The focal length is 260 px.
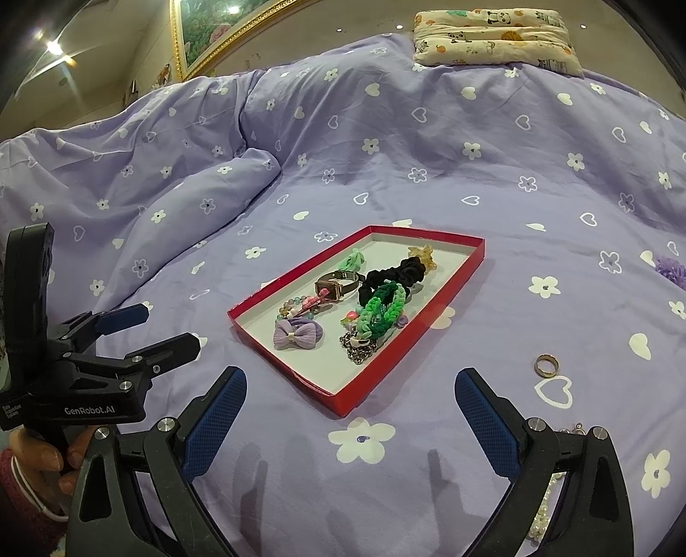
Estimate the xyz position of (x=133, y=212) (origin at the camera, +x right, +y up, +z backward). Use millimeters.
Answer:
(-629, 238, -555)

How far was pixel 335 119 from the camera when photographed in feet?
1.916

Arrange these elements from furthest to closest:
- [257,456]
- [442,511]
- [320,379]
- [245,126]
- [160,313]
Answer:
[245,126] → [160,313] → [320,379] → [257,456] → [442,511]

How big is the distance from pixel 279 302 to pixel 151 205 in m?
0.581

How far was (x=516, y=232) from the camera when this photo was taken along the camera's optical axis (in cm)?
34.5

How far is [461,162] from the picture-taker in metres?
0.486

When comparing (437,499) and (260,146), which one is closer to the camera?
(437,499)

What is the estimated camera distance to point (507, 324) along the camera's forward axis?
22.6 centimetres

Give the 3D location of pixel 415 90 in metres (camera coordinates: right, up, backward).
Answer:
(0.152, 0.468, -0.458)

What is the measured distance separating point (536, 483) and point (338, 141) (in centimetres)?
72.0

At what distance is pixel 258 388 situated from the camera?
21.1cm

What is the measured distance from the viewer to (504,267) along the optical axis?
0.300m

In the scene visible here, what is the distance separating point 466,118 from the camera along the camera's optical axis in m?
0.452

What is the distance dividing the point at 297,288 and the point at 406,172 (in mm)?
379

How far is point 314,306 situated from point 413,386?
16.3 centimetres

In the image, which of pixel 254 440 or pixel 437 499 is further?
pixel 254 440

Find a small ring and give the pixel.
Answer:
[546, 365]

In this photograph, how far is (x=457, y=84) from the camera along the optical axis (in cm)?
42.7
